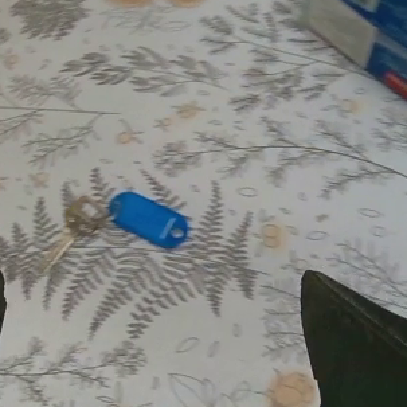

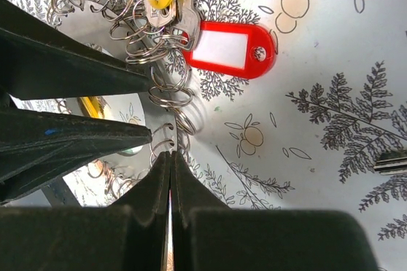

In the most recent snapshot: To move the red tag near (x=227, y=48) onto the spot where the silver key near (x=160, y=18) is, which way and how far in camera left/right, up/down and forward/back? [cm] left: 3.0, up: 1.9, forward: 1.6
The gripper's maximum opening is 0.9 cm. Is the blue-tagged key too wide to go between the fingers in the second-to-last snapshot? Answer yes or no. Yes.
